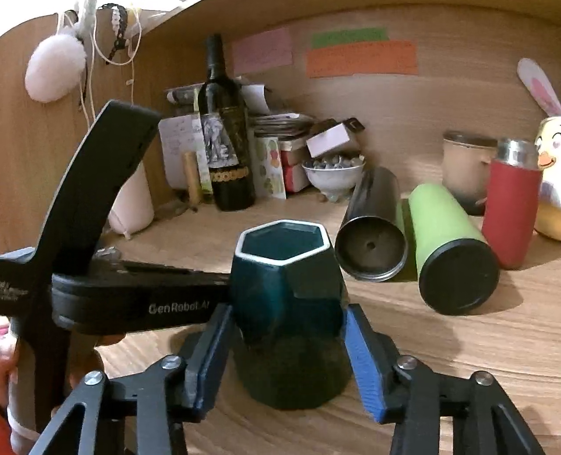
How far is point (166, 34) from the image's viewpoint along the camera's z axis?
0.38 metres

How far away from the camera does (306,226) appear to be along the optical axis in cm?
14.2

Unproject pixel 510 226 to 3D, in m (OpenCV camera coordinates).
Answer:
(0.220, -0.005, 0.189)

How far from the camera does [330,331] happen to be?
0.388 ft

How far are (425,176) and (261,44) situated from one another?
429 mm

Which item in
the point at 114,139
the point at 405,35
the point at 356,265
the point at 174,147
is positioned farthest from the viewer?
the point at 174,147

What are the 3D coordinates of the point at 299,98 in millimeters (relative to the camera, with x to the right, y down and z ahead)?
(37, -260, 498)

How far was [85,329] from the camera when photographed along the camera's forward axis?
0.07 m

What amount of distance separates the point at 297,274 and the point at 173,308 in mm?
52

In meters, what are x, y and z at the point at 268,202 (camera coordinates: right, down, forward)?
(-0.021, -0.044, 0.464)

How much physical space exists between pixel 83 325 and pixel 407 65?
0.51m

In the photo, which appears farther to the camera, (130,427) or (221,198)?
(221,198)

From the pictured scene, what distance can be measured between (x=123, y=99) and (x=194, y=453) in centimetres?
53.6

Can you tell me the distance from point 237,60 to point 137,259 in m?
0.48

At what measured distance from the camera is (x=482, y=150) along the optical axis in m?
0.28

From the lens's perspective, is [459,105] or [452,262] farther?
[459,105]

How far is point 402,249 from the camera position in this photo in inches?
8.46

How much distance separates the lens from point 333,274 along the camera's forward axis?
118mm

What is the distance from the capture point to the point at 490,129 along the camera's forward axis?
0.33 meters

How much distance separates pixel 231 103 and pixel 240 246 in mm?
328

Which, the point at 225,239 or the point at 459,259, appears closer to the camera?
the point at 459,259

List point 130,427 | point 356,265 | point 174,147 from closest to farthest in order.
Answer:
1. point 130,427
2. point 356,265
3. point 174,147

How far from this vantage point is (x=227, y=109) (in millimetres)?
375
